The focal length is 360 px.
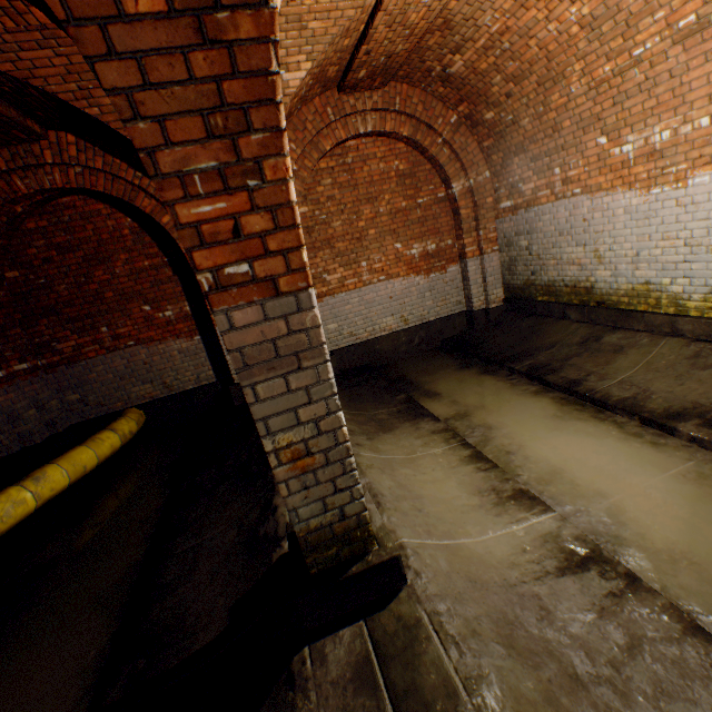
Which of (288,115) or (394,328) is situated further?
(394,328)

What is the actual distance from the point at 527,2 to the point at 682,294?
3.82m

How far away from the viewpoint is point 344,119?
19.6 ft

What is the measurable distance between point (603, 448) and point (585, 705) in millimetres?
2470

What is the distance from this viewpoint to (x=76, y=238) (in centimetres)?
586

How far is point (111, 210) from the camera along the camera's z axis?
5910 mm

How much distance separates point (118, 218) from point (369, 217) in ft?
14.2

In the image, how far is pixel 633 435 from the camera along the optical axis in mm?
3600

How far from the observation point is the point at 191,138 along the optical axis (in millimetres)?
1363

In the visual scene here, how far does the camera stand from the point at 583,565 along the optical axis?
7.63 ft

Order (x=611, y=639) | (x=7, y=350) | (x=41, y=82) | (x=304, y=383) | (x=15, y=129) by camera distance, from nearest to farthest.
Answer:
1. (x=304, y=383)
2. (x=611, y=639)
3. (x=41, y=82)
4. (x=15, y=129)
5. (x=7, y=350)

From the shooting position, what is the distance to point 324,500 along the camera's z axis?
1.96 metres

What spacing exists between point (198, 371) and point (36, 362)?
2.54m

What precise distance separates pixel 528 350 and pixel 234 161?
5585mm

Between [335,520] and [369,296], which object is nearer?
[335,520]

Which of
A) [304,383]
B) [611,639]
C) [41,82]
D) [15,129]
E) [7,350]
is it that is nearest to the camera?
[304,383]

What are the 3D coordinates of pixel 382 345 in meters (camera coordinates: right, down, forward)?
(0.54, -0.22, 7.33)

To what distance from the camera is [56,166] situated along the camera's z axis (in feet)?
16.8

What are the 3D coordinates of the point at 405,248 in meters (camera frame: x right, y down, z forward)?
(0.99, -2.14, 7.10)

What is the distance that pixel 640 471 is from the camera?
3143mm

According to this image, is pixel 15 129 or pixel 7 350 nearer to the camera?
pixel 15 129

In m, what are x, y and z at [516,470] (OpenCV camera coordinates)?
(1.59, 1.13, 3.52)

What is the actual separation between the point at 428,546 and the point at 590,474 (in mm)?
1832
